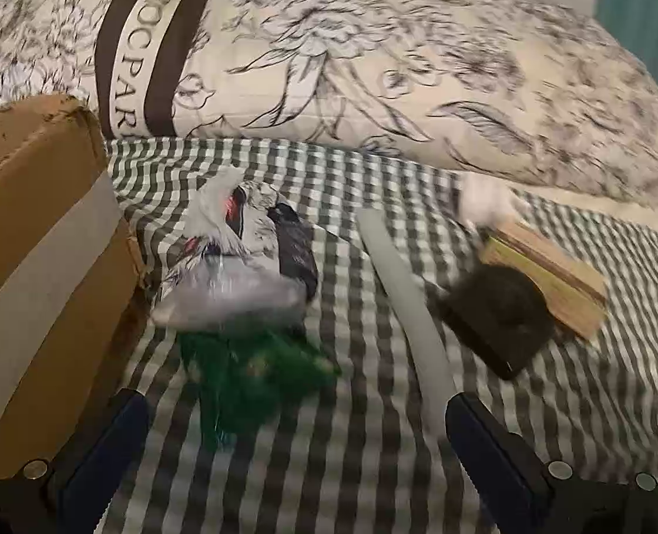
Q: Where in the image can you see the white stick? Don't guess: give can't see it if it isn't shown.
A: (403, 293)
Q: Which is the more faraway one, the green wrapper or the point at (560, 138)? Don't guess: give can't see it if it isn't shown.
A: The point at (560, 138).
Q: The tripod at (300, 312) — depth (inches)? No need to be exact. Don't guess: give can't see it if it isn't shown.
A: can't see it
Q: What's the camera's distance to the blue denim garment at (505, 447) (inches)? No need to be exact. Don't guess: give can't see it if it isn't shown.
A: can't see it
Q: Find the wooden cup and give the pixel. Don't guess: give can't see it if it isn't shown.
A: can't see it
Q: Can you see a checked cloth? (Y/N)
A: Y.
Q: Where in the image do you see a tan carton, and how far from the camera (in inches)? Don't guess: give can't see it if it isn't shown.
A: (545, 270), 9 in
